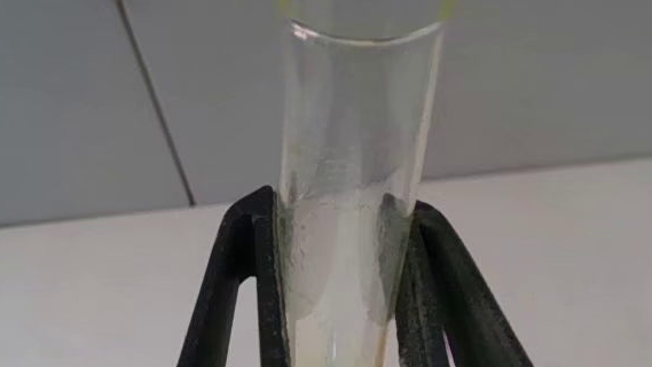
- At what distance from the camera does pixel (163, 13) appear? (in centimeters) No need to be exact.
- About 34 cm from the camera.
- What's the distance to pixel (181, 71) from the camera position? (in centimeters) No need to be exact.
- 37 cm or so.
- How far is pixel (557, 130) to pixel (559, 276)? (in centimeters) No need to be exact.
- Estimated: 8 cm.
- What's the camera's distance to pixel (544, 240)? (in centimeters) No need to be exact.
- Estimated at 42 cm.
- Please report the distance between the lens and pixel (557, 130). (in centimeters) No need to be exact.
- 42 cm, roughly.
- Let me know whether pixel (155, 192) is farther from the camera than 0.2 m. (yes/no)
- yes
